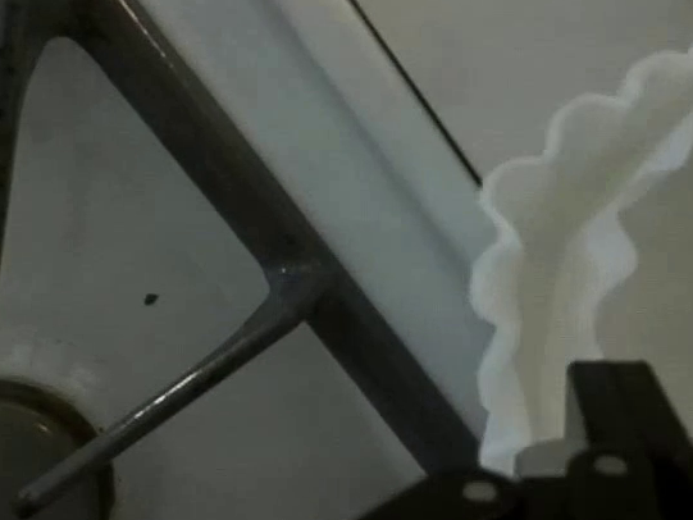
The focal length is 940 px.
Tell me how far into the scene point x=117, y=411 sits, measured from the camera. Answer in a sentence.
The camera sees point x=117, y=411 at a depth of 31.0 cm.

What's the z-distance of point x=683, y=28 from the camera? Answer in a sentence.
From the viewpoint of this photo, point x=683, y=28 is 26.1 cm away.

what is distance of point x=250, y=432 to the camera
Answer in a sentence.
The range from the camera to point x=250, y=432 is 30.9 cm.

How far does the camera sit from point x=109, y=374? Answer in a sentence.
Point x=109, y=374 lies at roughly 30.8 cm from the camera.

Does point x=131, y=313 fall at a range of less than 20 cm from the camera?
no

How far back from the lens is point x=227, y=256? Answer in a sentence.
Relative to the camera, point x=227, y=256 sits at a depth of 30.1 cm.

